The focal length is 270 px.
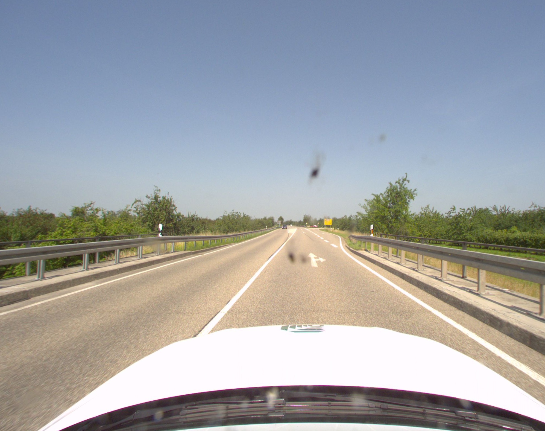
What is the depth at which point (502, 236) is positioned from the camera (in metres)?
35.4

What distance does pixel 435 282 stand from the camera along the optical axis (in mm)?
5622

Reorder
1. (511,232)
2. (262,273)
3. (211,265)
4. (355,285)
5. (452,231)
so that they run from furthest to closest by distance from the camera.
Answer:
(511,232) > (452,231) > (211,265) > (262,273) > (355,285)

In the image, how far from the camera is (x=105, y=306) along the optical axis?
5.29 m

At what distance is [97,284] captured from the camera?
7194 millimetres

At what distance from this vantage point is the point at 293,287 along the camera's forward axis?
6.27 meters

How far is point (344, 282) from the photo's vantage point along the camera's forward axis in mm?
6645

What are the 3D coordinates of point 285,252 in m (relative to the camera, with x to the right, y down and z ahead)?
(0.77, 1.95, 13.97)

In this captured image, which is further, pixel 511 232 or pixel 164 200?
pixel 511 232

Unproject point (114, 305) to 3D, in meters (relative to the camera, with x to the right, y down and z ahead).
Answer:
(-2.96, 1.68, 5.30)

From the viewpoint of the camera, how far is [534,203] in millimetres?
56436

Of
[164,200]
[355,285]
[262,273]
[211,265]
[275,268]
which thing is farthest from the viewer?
[164,200]

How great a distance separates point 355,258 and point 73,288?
961 centimetres

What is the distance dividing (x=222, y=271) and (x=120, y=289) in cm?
289

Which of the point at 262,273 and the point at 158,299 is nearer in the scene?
the point at 158,299

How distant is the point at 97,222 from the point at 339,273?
19643 mm

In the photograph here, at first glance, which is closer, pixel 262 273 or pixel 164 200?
pixel 262 273

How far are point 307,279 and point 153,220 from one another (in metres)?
26.1

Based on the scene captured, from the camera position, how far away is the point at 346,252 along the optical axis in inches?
544

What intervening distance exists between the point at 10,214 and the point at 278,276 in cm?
3564

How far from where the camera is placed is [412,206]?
825 inches

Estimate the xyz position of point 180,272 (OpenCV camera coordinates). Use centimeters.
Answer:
(-288, 181, 881)

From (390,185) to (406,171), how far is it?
1950 mm
